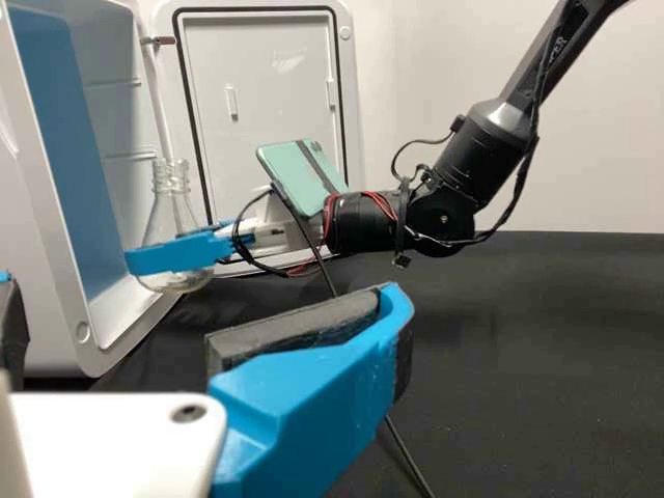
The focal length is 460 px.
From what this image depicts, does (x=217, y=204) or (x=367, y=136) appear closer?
(x=217, y=204)

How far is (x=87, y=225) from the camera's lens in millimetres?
572

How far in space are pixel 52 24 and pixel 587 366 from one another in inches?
25.38

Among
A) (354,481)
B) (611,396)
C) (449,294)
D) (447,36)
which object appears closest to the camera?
(354,481)

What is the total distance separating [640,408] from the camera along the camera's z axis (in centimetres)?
35.5

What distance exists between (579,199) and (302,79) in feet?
1.546

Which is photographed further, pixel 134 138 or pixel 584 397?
pixel 134 138

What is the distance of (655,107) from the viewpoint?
2.208 ft

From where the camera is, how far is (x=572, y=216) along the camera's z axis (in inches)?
29.70

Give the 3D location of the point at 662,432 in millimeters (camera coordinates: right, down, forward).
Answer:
(234, 127, 330)

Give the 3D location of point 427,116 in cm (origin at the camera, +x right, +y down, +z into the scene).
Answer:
(16.3, -22.2, 77.0)

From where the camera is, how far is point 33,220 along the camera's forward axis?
0.370 metres

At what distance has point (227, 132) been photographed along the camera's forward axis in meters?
0.630

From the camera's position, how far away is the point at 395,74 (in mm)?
760

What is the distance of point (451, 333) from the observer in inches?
18.86

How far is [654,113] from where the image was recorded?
0.676 metres

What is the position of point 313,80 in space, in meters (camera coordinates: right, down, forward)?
(-0.022, -0.239, 0.652)

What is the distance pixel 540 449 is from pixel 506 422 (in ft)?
0.101

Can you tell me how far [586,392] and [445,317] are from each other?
16.1 centimetres

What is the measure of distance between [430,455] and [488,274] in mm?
340

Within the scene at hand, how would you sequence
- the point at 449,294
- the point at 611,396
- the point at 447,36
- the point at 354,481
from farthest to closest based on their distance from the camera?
the point at 447,36 > the point at 449,294 > the point at 611,396 > the point at 354,481

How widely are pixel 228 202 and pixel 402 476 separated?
448mm

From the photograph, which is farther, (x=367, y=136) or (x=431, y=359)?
(x=367, y=136)
